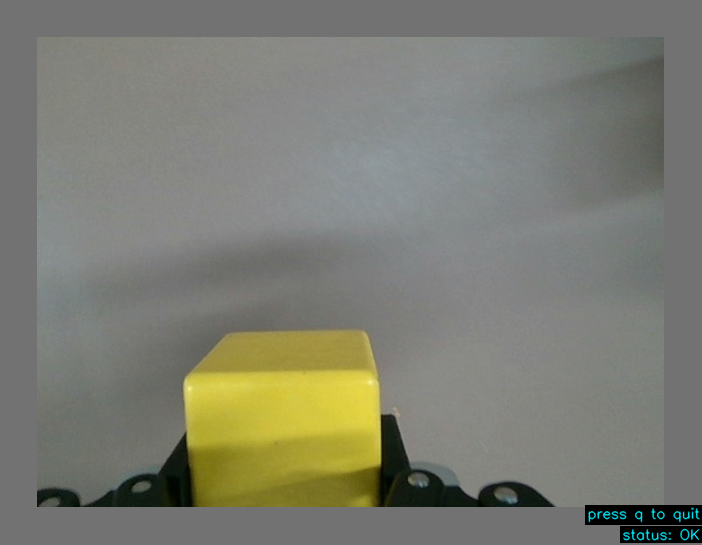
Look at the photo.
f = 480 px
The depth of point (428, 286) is 39.0 centimetres.
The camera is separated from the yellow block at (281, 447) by 12.1 centimetres.
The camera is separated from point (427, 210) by 38.2 centimetres.
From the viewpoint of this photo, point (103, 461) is 39.4 centimetres away.
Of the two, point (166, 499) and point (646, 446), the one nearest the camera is point (166, 499).
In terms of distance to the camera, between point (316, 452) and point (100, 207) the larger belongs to point (100, 207).
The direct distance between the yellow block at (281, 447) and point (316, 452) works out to 0.9 centimetres.
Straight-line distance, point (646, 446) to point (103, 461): 46.3 centimetres.
